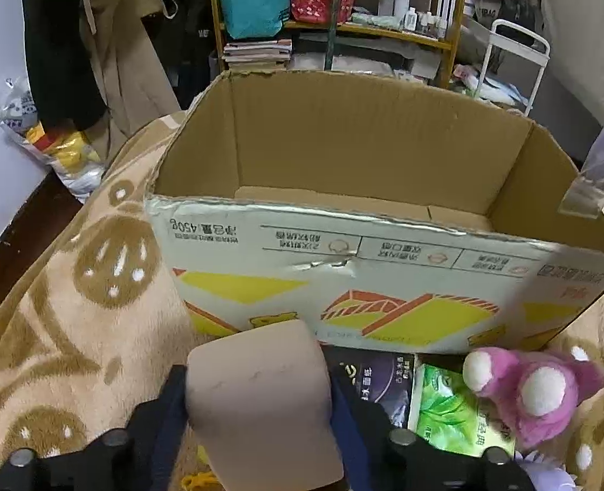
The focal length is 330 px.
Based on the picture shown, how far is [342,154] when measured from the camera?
0.822ft

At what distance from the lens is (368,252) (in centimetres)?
12.4

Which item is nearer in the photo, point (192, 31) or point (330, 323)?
point (330, 323)

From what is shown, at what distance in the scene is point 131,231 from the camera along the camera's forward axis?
10.54 inches

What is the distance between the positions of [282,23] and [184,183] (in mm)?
854

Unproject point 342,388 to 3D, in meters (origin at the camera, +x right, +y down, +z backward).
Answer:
(0.014, 0.045, -0.098)

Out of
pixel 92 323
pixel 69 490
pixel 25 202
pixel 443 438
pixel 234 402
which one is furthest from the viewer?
pixel 25 202

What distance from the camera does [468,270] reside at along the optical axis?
126 mm

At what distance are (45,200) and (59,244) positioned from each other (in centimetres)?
88.3

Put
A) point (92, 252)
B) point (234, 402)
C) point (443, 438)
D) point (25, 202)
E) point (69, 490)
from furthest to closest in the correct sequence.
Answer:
point (25, 202) > point (92, 252) > point (443, 438) > point (234, 402) > point (69, 490)

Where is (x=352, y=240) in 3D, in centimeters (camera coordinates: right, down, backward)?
(1.8, -0.2, -11.9)

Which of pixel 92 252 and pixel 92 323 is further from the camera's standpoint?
pixel 92 252

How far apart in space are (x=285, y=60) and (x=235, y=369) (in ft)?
3.101

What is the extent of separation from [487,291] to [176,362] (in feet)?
0.588

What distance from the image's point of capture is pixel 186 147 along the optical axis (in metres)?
0.150

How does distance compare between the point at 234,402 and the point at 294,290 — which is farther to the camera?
the point at 294,290

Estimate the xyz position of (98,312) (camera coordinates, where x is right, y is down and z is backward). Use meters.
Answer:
(-0.154, 0.048, -0.215)

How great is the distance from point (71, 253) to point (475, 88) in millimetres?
961

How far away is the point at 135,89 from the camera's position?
0.792m

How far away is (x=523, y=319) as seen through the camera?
0.506 feet

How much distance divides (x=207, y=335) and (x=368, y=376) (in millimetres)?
99

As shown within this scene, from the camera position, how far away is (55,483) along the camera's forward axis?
47 millimetres

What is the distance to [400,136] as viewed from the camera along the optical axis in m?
0.233
